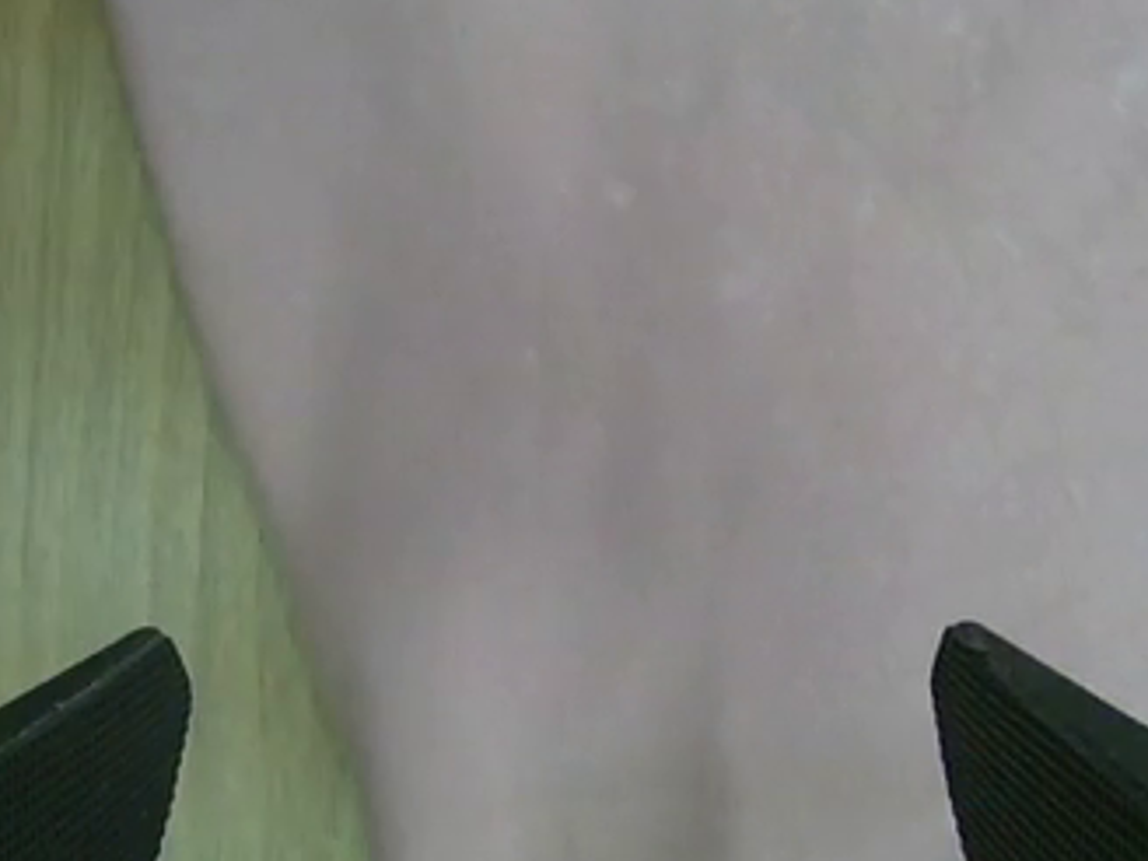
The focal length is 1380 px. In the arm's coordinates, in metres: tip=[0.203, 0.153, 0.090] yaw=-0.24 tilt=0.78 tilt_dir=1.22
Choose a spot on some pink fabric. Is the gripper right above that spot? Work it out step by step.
Pink fabric: at (831, 141)
Where the gripper would land: (512, 552)
Error right in the picture ≈ 0.053 m
Error up in the picture ≈ 0.068 m
Picture right, in the arm's axes = (cos(yaw), sin(yaw)) = (cos(-0.24), sin(-0.24)) = (0.971, -0.238)
Picture up, in the arm's axes = (-sin(yaw), cos(yaw)) = (0.238, 0.971)
Move = error right × picture right + error up × picture up = 0.053 × (0.971, -0.238) + 0.068 × (0.238, 0.971) = (0.068, 0.053) m
Target = tip + move = (0.203, 0.153) + (0.068, 0.053) = (0.271, 0.206) m
Distance to move = √(0.068² + 0.053²) = 0.086 m
Lined up (within 0.02 m)? 0.086 ≥ 0.02, so no
